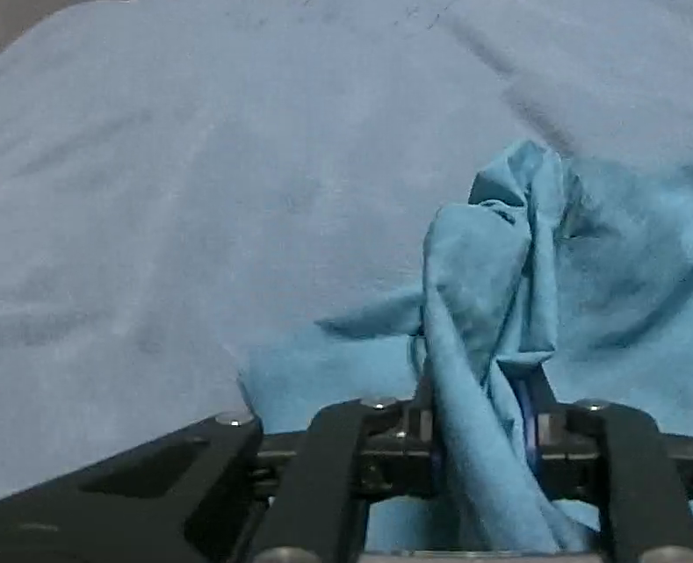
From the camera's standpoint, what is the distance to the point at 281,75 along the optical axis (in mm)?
610

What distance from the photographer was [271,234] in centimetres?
40.9

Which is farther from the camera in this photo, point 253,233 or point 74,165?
point 74,165

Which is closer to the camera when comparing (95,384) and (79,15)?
(95,384)

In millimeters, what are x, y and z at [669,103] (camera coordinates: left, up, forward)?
(-251, 139, 466)

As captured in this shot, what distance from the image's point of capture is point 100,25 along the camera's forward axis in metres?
0.90

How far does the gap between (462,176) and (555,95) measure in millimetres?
140

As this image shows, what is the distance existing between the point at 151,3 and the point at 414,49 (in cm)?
52.5

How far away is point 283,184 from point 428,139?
0.11 m

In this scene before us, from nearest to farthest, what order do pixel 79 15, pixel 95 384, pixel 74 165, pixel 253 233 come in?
pixel 95 384, pixel 253 233, pixel 74 165, pixel 79 15

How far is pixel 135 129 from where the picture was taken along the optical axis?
0.57 metres

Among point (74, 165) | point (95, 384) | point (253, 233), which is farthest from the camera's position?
point (74, 165)

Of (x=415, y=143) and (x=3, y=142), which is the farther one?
(x=3, y=142)

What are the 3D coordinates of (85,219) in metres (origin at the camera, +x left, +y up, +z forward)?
(0.192, 0.042, 0.459)

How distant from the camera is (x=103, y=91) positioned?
2.174 feet

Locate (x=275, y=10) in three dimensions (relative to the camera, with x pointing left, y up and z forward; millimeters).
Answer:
(97, 331, 780)

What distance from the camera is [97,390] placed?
1.068ft

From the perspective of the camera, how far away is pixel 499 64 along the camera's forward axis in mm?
561

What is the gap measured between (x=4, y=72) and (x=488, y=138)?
72.3cm

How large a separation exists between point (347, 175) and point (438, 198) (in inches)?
2.86

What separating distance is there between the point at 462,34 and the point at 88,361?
1.581 ft

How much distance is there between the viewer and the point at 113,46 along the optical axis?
2.602 ft

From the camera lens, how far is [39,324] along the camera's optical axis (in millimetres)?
372
